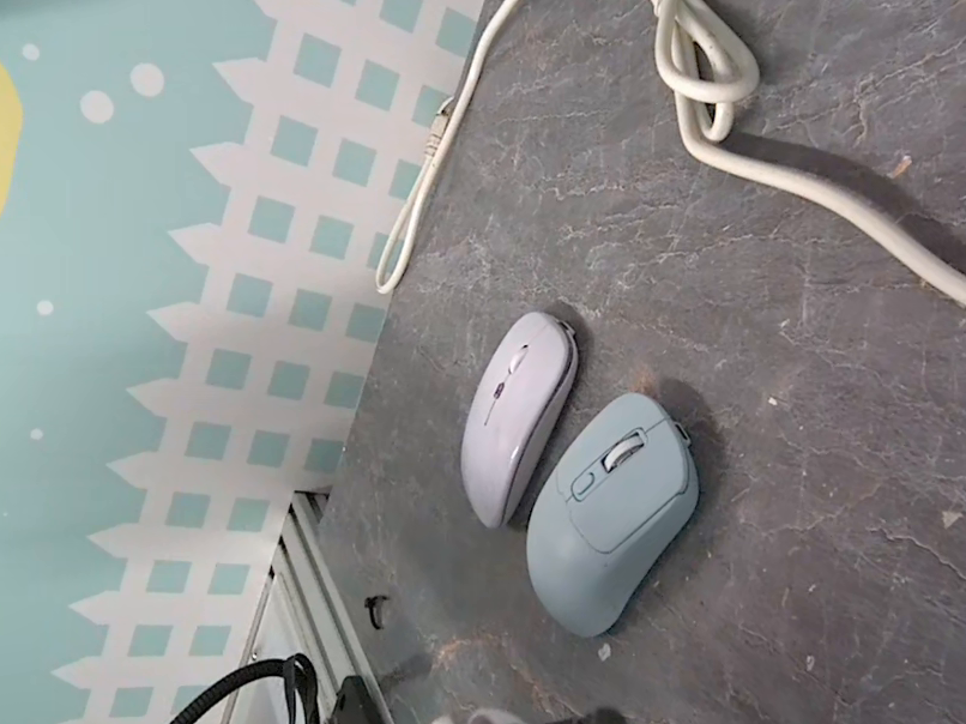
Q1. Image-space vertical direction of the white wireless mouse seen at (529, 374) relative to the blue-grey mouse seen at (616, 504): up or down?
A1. up

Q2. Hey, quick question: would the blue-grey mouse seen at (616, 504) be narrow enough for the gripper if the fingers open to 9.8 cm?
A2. yep

